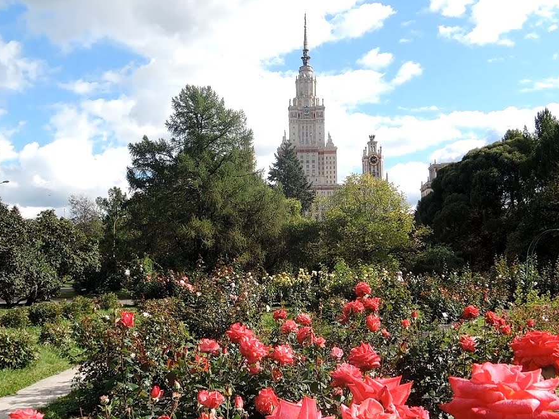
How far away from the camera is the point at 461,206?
64.6 ft

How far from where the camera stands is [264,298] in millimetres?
9467

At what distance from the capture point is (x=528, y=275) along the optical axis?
912cm

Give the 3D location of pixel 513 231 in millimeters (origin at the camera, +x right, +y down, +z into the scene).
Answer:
(8198, 766, 16432)

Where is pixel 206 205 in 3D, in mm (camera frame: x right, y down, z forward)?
(-2759, -151, 17925)

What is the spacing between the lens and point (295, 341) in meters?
3.46

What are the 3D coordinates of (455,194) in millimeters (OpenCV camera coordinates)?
(7610, -640, 20373)

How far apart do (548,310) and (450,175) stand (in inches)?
699

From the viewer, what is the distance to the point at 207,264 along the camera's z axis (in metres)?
17.8

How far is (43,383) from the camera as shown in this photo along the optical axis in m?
5.63

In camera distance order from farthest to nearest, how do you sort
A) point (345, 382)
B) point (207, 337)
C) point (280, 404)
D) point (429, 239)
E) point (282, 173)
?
point (282, 173)
point (429, 239)
point (207, 337)
point (345, 382)
point (280, 404)

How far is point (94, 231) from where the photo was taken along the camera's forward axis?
27667mm

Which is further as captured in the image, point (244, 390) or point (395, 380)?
point (244, 390)

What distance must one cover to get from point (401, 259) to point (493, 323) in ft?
51.6

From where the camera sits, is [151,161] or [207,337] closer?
[207,337]

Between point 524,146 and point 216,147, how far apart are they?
44.0 ft

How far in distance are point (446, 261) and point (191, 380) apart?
15.5 m

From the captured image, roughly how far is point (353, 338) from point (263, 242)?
1562 cm

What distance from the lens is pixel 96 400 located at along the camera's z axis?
11.3 ft

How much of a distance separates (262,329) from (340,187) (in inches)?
690

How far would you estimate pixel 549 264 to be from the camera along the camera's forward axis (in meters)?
10.0

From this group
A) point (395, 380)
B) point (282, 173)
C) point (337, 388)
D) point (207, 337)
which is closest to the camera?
point (395, 380)

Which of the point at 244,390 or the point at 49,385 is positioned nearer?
the point at 244,390
